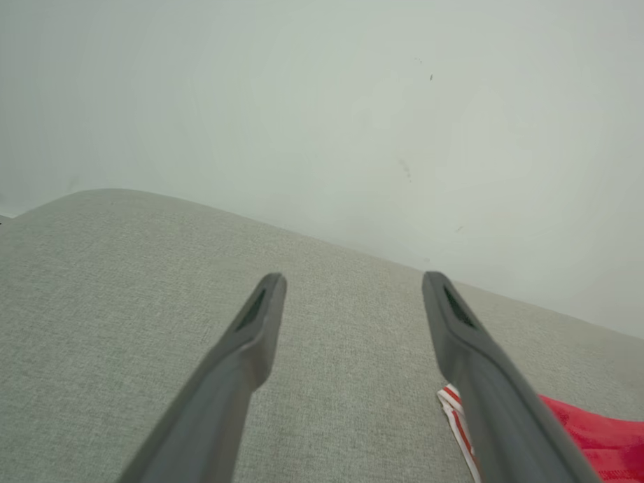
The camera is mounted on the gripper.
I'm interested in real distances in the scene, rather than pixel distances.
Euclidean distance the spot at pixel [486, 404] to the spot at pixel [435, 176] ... 57 cm.
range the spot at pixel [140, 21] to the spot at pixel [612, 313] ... 104 cm.
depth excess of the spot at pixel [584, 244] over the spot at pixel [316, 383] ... 38 cm.
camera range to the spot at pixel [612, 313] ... 67 cm.
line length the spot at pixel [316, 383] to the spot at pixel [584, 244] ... 64 cm.
